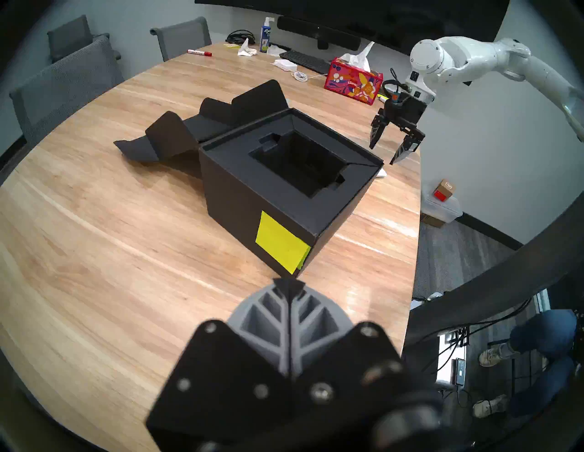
Between the spot at 367,247 and the yellow-green sticky note near 281,246, which is at greater depth? Answer in JSON.
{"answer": "spot at 367,247"}

Estimate the distance between the camera and the spot at 423,261. Give it in cm. Answer in JSON.
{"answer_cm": 144.0}

Using depth, how far is the yellow-green sticky note near 281,246 from the spot at 488,286? Give it in cm. Answer in JSON.
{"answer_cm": 55.7}

whether the spot at 403,224 is farther from the viewer than the spot at 195,300
Answer in JSON.
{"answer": true}

What's the as-the-crow-flies distance from the spot at 195,300 to the spot at 503,230? Give it in cm. Answer in JSON.
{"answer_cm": 242.3}

Depth reading at the spot at 498,208? Give it in cm. Answer in JSON.
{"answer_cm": 154.2}

